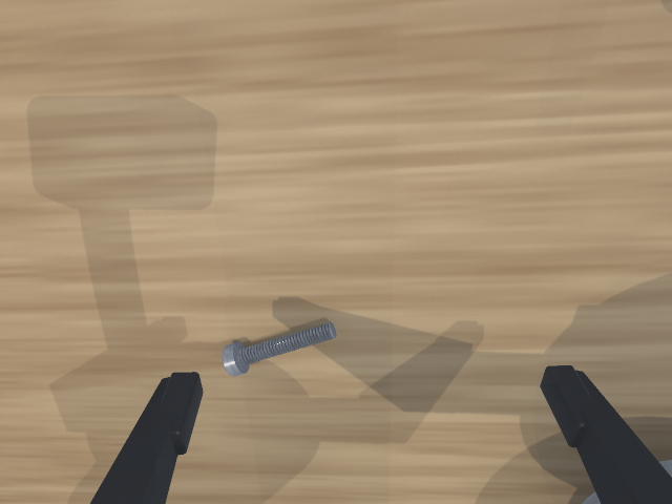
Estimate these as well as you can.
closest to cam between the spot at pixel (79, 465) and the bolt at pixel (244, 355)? The bolt at pixel (244, 355).
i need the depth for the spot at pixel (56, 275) About 167 millimeters.
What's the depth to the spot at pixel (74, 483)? About 209 millimeters.
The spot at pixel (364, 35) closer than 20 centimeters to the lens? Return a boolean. True
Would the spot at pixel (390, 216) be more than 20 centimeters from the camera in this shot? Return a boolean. False
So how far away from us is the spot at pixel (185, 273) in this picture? About 162 millimeters.
